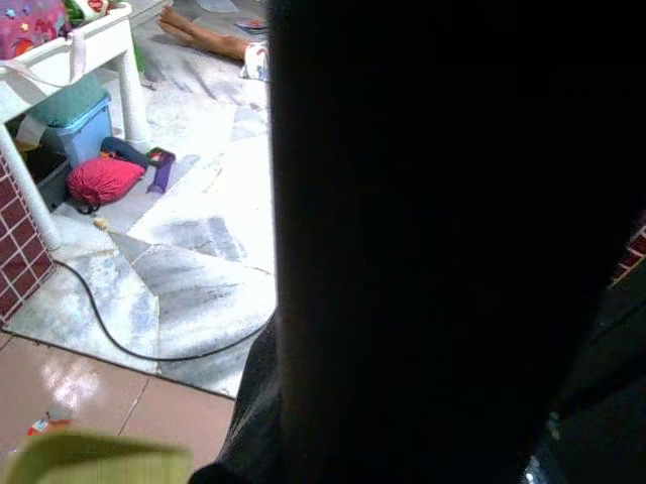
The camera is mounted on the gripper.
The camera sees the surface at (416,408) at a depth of 7 centimetres.
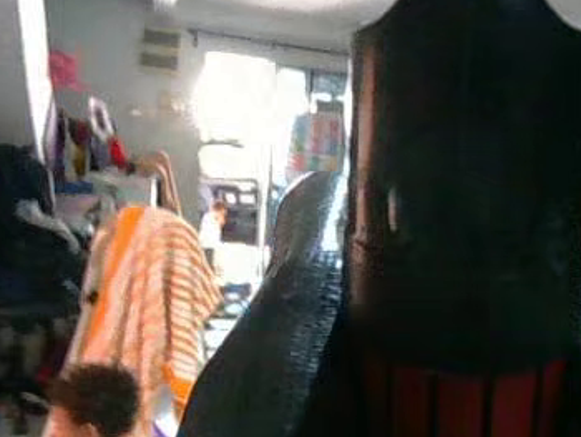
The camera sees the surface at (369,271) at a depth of 6 centimetres.
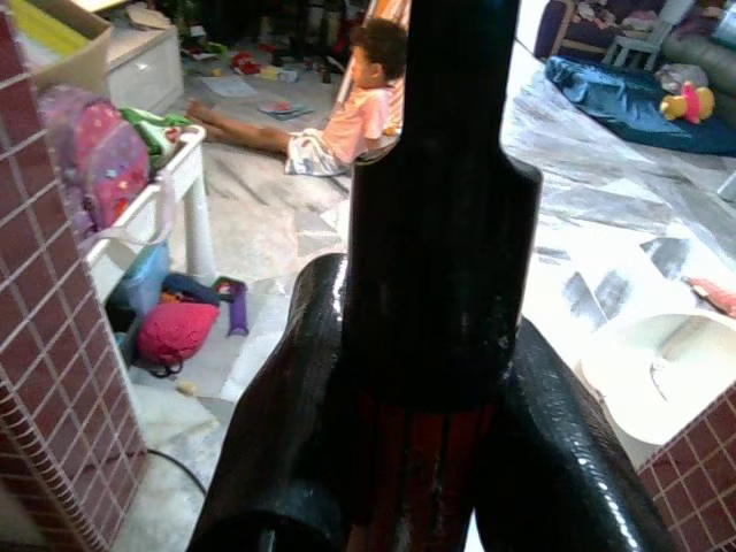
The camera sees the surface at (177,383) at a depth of 95 centimetres.
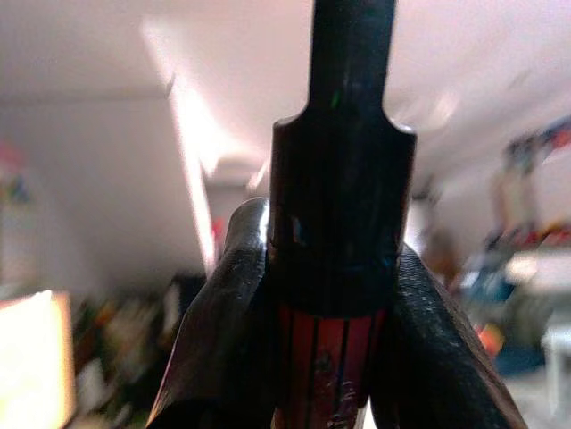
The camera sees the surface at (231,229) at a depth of 8 centimetres.
